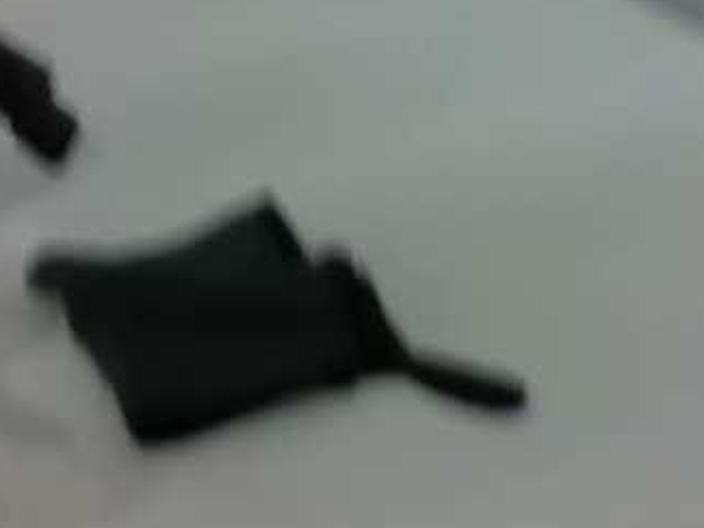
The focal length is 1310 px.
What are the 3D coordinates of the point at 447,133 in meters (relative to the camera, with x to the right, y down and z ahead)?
(0.041, -0.057, 0.563)

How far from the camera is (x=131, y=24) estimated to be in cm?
66.2

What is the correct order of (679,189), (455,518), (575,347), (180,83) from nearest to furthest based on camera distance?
(455,518) → (575,347) → (679,189) → (180,83)

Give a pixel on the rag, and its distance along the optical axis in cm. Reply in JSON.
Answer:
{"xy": [219, 321], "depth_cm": 43.0}

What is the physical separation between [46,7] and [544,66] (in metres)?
0.260

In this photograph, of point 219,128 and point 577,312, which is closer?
point 577,312

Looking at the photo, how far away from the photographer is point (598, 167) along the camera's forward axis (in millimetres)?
535

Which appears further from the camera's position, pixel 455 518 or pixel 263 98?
pixel 263 98

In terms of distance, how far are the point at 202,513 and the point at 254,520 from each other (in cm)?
1.5

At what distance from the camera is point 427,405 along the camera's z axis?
1.364 feet

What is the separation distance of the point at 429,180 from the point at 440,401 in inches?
5.43

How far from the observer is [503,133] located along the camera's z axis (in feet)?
1.843

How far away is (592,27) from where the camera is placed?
25.48 inches

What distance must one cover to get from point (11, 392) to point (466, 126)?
0.766 feet

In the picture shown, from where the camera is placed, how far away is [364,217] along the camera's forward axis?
509 mm

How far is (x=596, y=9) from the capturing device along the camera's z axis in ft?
2.179

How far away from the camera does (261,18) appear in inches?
26.22

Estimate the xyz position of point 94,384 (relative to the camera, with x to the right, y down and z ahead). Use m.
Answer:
(-0.083, 0.039, 0.432)
